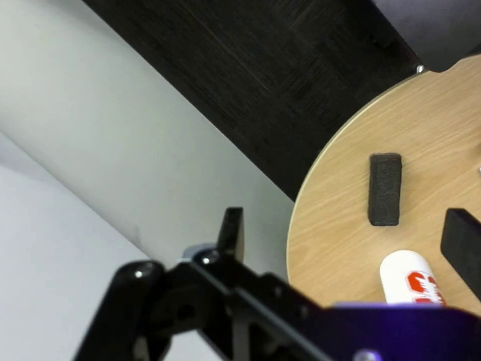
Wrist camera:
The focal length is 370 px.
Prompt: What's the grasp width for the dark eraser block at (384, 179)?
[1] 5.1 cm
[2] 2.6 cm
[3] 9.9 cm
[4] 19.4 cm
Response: 1

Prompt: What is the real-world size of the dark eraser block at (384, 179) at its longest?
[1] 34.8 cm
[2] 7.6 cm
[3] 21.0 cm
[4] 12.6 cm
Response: 4

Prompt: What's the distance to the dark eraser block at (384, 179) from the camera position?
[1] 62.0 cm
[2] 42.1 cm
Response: 1

